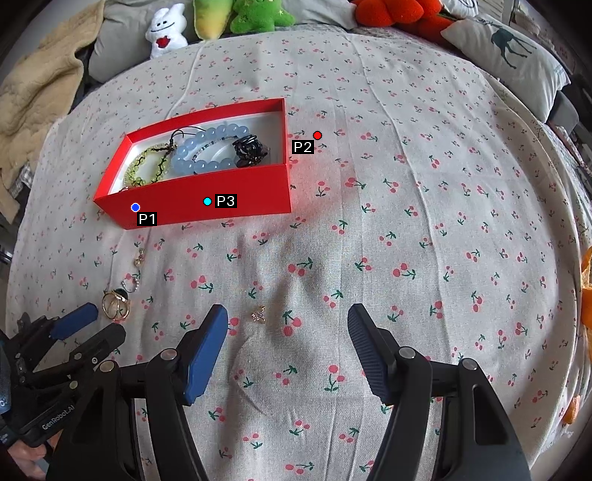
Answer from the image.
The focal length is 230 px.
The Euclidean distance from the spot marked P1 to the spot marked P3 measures 7.1 cm.
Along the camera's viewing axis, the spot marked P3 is 16.9 cm out.
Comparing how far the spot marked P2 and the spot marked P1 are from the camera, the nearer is the spot marked P1.
